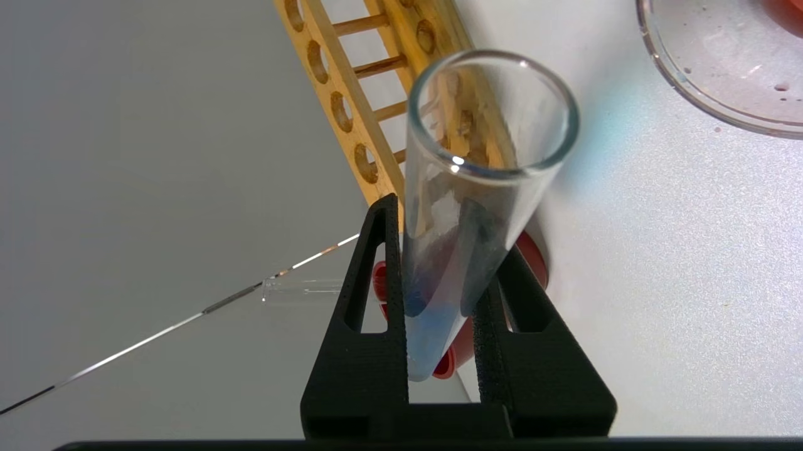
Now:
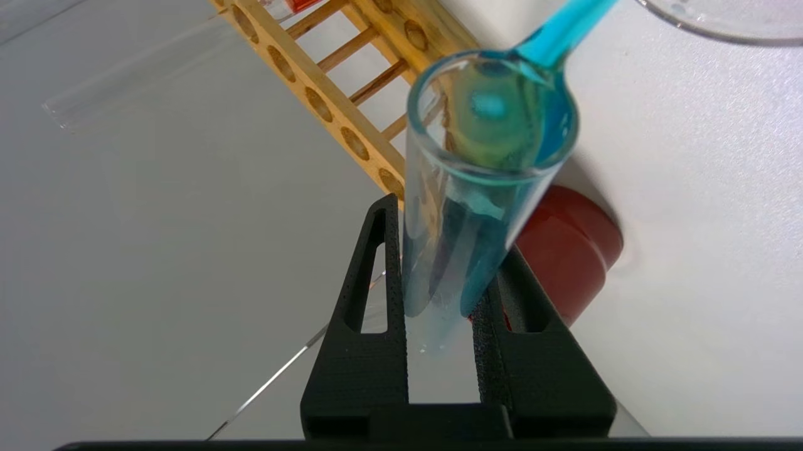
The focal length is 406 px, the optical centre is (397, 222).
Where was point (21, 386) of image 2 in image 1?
out of view
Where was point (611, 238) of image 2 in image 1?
[540, 272]
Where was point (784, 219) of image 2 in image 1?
[685, 290]
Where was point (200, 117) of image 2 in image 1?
[166, 40]
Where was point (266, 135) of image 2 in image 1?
[232, 84]
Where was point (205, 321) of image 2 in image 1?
[99, 254]
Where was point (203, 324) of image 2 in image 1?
[96, 257]
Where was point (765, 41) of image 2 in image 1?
[737, 122]
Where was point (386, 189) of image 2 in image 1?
[356, 167]
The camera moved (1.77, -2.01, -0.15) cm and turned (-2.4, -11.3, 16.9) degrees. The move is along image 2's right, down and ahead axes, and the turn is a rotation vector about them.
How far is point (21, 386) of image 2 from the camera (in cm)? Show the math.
Match in image 1: out of view, so can't triangulate
Estimated depth ~ 33.5 cm
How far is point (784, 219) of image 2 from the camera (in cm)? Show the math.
Match in image 1: (685, 290)
Lens distortion: small
Corrected for the turn = (685, 290) rotated by (2.4, 11.3, -16.9) degrees = (832, 168)
Shift in y = 168 - 219 = -51 px
Pixels from centre = 168 - 222 = -54 px
Depth = (focal length * move down - pixels from centre * move ahead) / shift = (406 * (-2.01) - (-54) * (-0.15)) / (-51) = (-816.06 - 8.1) / (-51) = -824.16 / (-51) = 16.2 cm
